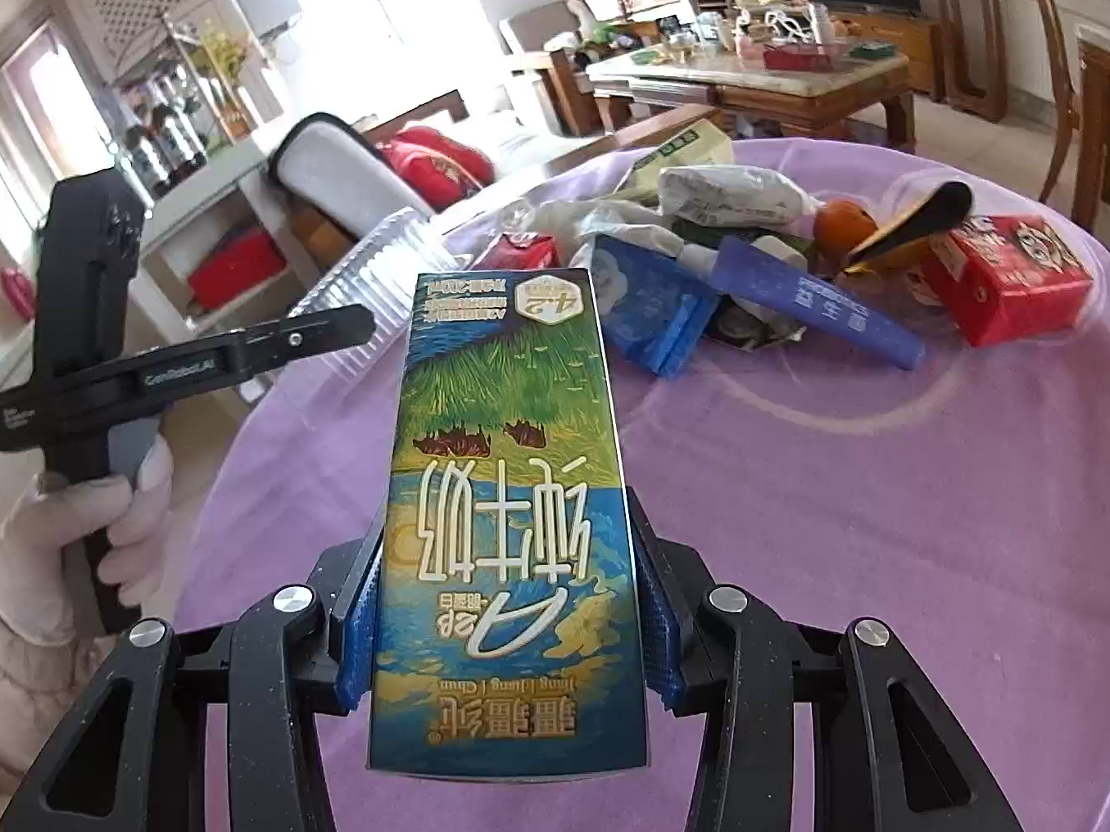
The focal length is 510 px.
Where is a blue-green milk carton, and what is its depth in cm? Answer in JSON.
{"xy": [509, 490], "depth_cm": 10.0}
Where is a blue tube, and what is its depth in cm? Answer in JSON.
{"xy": [819, 309], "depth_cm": 21.3}
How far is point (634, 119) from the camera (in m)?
2.313
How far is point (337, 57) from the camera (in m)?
2.738
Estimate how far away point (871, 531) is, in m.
0.163
